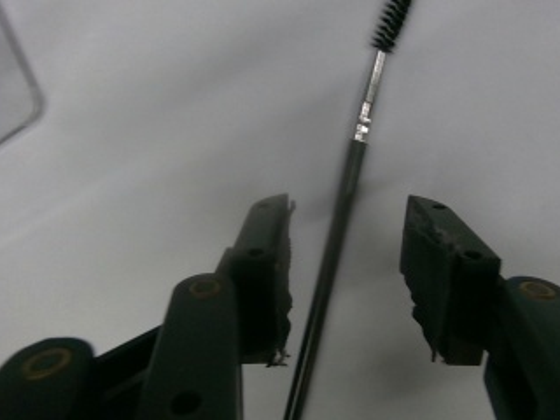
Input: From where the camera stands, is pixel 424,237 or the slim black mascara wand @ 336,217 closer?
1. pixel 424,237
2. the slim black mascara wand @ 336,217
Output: 1
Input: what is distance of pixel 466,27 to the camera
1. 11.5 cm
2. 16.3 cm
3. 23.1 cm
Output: 1
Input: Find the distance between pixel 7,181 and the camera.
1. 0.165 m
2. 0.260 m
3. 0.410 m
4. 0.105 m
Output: 1
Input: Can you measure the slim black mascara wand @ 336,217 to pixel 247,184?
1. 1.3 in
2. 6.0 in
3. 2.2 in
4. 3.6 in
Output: 1
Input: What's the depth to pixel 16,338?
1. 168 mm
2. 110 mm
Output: 1
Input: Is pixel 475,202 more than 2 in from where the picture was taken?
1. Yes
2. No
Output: 1
